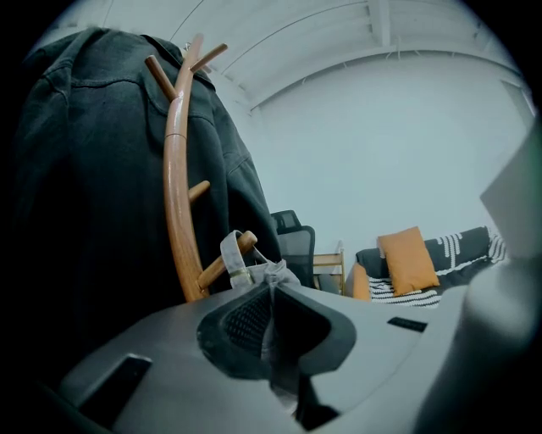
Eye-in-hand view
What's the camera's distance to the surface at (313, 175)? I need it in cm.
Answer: 135cm
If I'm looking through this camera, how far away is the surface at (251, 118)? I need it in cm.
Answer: 167cm
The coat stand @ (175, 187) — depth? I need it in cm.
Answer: 13cm
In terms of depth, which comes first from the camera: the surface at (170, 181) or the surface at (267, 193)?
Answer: the surface at (170, 181)
